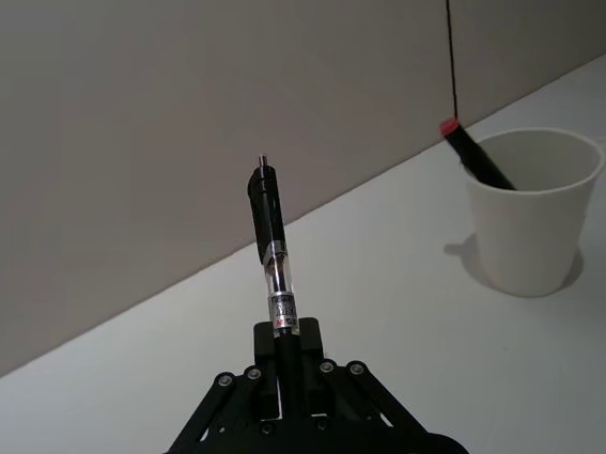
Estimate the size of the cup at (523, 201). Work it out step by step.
Physical size ≈ 13.9 cm
Endpoints: (497, 286), (547, 128)
Apparent size = sqrt((547 - 497)^2 + (286 - 128)^2) = 166 px
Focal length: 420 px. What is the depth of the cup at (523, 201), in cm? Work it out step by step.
Distance from the camera = focal length * physical size / apparent size = 420 * 13.9 / 166 = 35.2 cm
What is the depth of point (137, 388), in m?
0.360
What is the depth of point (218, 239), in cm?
53.3
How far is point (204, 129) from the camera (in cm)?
46.1
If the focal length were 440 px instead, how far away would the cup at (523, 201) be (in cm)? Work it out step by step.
Distance from the camera = focal length * physical size / apparent size = 440 * 13.9 / 166 = 36.8 cm
